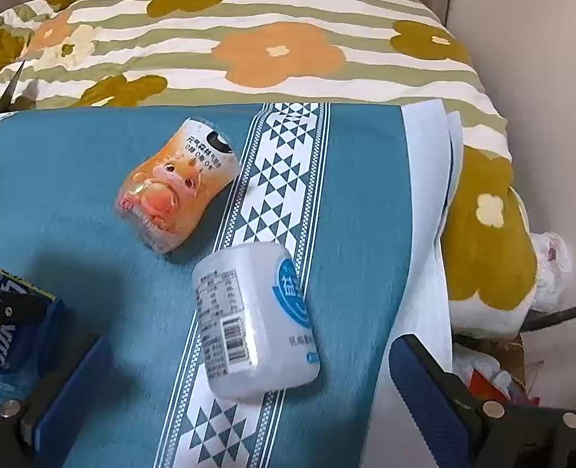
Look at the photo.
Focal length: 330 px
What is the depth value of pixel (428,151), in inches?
~9.3 in.
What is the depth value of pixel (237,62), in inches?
~24.4 in.
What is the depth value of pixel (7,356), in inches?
~5.4 in.
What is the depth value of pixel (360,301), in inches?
~8.2 in.
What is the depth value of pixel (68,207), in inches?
~9.7 in.
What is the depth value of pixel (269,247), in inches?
~6.7 in.
